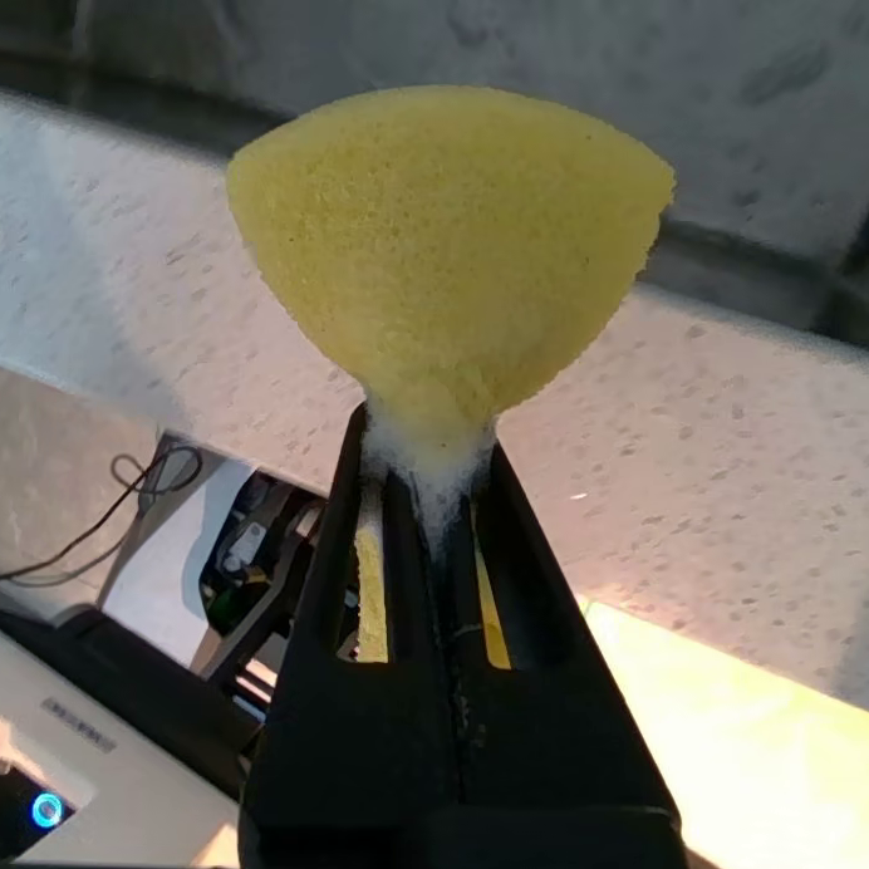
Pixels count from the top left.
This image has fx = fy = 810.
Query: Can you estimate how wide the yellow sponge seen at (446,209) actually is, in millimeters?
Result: 42 mm
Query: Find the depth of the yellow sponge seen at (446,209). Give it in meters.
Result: 0.094 m
